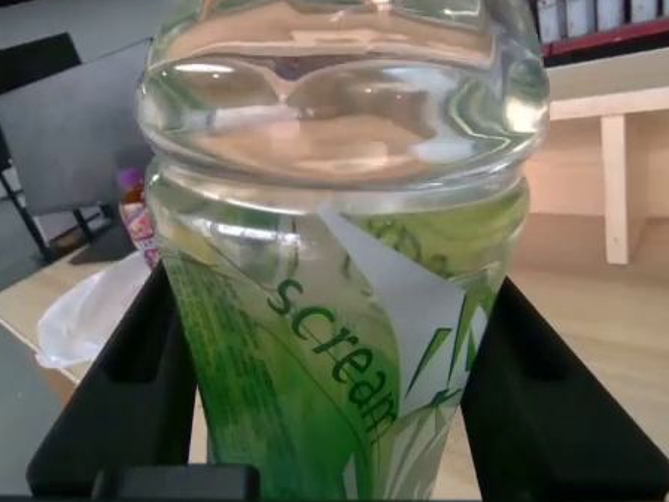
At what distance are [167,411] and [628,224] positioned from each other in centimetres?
54.5

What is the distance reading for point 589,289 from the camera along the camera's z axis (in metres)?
0.517

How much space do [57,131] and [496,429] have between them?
119.8 cm

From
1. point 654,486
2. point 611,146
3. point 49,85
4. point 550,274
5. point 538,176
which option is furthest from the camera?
point 49,85

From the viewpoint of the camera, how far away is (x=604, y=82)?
0.493m

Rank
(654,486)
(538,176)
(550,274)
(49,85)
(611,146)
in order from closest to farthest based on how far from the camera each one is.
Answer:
(654,486) < (611,146) < (550,274) < (538,176) < (49,85)

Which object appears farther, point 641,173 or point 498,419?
point 641,173

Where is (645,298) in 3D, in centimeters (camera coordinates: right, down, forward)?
(28.6, 4.4, 48.1)

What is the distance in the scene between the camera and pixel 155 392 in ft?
0.252

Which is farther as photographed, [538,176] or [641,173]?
[538,176]

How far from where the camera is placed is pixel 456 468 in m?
0.365

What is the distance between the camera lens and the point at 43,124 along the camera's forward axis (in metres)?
1.050

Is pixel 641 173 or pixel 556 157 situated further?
pixel 556 157

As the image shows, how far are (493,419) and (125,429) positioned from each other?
62 millimetres

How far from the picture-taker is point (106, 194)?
1.056 m

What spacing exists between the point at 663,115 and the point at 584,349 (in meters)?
0.264

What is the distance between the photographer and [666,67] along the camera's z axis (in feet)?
1.548

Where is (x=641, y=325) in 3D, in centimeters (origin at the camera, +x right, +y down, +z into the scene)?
(26.7, 6.6, 45.5)

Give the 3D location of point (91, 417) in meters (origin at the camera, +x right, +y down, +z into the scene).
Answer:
(-0.037, 0.025, 0.071)

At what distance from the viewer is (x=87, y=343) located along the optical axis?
0.623 m

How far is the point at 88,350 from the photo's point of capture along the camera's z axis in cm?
59.6

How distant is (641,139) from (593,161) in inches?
3.47
